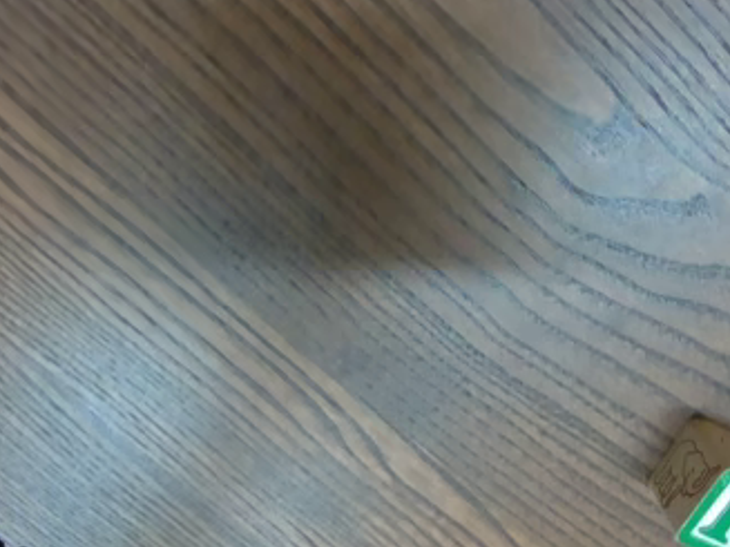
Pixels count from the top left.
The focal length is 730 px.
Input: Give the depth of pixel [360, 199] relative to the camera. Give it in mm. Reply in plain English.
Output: The distance between the lens and pixel [360, 199] is 224 millimeters.
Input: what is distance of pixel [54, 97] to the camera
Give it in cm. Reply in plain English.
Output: The camera is separated from pixel [54, 97] by 22.2 centimeters.
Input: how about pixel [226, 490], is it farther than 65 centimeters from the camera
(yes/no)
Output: no
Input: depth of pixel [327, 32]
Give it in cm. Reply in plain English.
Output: The z-distance from the camera to pixel [327, 32] is 21.0 centimeters.
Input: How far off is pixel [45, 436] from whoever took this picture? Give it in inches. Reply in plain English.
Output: The camera is separated from pixel [45, 436] by 10.2 inches.
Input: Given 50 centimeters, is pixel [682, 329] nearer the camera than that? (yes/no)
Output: yes
